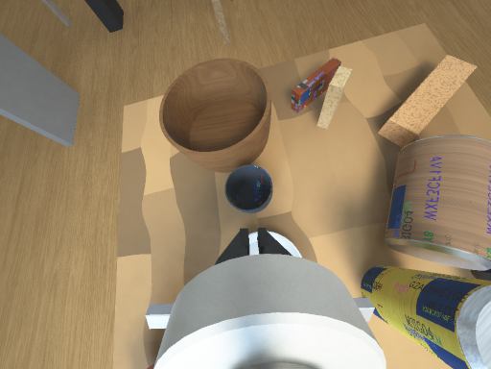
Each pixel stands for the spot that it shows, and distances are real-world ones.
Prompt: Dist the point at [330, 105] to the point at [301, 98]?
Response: 4.7 cm

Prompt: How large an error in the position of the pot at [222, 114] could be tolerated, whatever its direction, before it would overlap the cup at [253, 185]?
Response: 1.1 cm

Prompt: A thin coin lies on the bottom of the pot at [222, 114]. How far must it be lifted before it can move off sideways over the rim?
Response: 6.6 cm

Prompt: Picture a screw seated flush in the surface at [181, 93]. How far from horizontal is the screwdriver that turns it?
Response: 3 deg

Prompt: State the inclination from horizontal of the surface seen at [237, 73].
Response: 87 deg

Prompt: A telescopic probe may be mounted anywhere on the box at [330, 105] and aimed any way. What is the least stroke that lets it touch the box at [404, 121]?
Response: 6.1 cm

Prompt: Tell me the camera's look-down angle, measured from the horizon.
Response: 70 deg

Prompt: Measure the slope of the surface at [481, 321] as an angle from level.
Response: 2 deg

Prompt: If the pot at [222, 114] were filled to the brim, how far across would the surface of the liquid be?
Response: 13.1 cm

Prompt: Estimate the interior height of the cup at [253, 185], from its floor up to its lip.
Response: 3.8 cm

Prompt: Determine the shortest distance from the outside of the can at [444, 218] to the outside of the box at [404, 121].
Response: 2.0 cm

